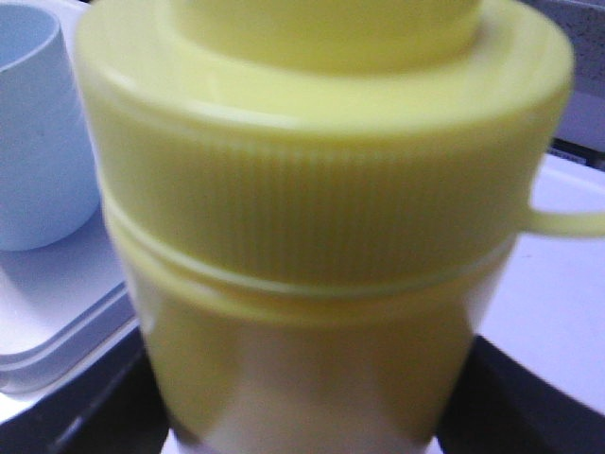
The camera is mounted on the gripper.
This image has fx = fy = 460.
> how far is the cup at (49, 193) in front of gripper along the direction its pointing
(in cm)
8.2 cm
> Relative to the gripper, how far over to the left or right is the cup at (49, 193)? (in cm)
left 10.5 cm
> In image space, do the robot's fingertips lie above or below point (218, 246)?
below
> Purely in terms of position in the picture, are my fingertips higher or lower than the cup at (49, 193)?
lower
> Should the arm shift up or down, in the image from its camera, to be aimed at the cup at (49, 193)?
up
